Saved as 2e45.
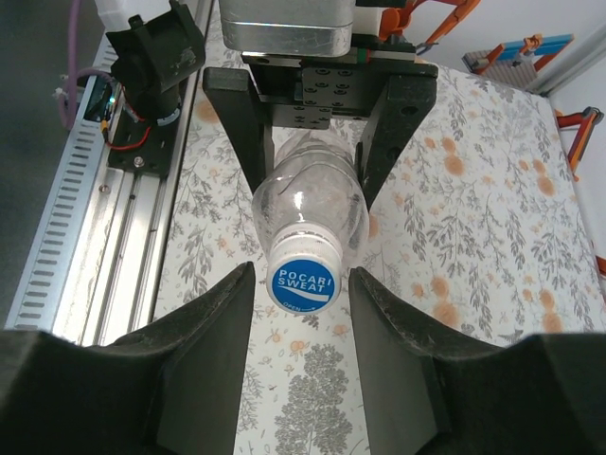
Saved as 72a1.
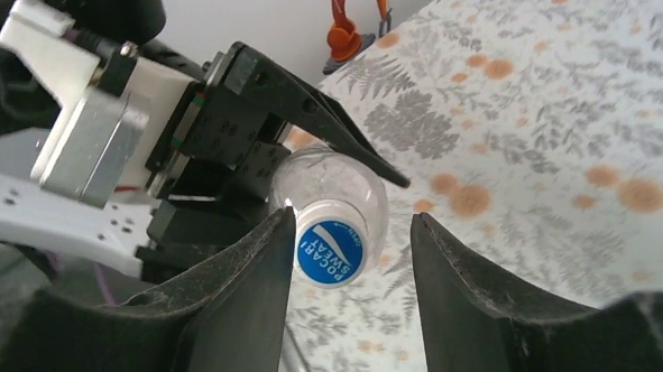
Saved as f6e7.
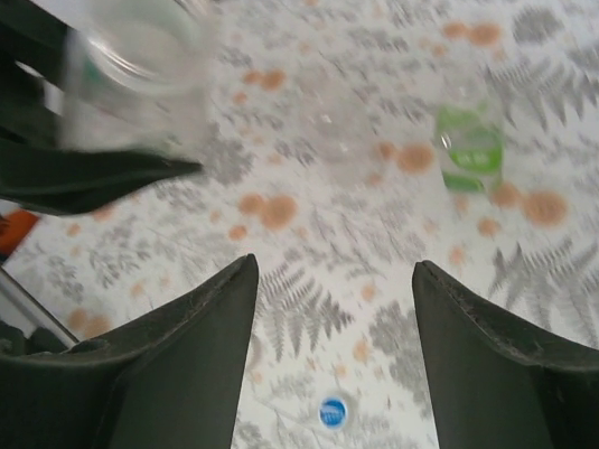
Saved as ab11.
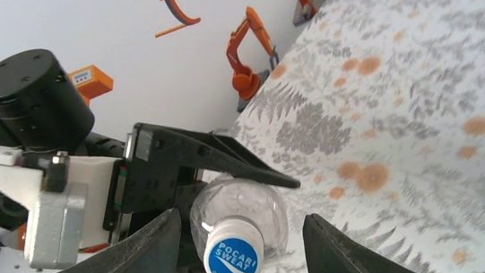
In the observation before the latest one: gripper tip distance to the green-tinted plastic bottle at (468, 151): 10 inches
